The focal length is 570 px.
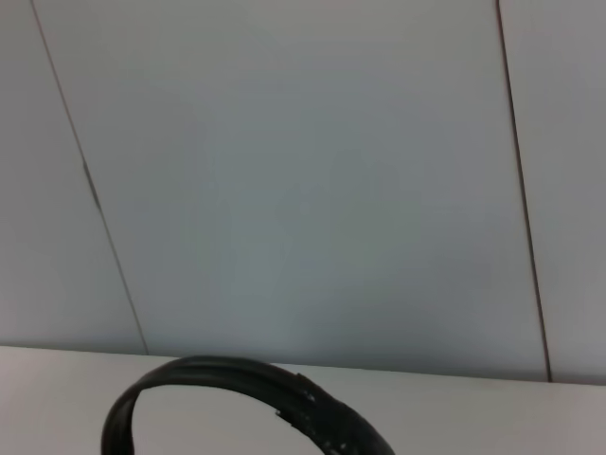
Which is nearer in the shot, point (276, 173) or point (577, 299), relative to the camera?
point (577, 299)

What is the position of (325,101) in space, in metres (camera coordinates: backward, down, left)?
(-0.427, -0.095, -0.012)

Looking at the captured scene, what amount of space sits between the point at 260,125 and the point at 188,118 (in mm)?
71

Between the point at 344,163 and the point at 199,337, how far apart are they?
0.837 feet

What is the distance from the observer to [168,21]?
0.465 meters

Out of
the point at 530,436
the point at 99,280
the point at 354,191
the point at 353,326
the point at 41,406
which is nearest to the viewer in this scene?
the point at 530,436

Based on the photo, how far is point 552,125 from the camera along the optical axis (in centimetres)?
36.1

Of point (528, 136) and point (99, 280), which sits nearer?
point (528, 136)

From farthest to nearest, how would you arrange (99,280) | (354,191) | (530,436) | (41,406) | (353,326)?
(99,280) > (41,406) > (353,326) > (354,191) > (530,436)

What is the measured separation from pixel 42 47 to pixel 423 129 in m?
0.365

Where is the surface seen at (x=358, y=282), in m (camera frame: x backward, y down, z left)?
(-0.471, 0.044, -0.040)

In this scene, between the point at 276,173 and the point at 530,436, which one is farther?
the point at 276,173

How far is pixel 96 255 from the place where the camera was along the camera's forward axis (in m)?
0.604

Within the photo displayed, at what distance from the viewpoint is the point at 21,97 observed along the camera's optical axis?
22.34 inches

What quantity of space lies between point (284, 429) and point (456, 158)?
9.01 inches

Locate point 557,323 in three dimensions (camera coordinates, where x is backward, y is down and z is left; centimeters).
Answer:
(-40.6, 6.7, -17.4)

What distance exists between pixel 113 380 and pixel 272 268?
7.76 inches

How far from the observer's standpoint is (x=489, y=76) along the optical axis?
36.9cm

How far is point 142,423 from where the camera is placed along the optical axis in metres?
0.465

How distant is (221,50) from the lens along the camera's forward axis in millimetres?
452

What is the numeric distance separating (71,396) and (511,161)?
438mm

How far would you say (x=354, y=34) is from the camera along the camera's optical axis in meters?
0.399

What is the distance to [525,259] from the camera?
1.313 ft
